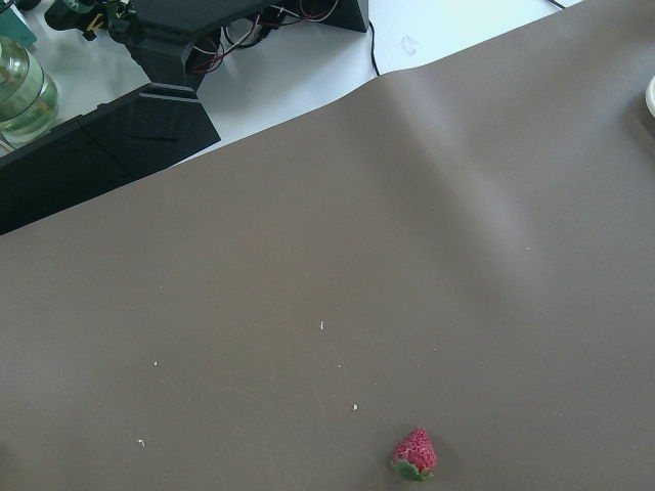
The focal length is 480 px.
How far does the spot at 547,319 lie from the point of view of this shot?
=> 393 millimeters
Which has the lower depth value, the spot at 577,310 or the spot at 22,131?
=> The spot at 577,310
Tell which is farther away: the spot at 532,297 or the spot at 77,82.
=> The spot at 77,82
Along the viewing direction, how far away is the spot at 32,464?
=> 388 millimeters
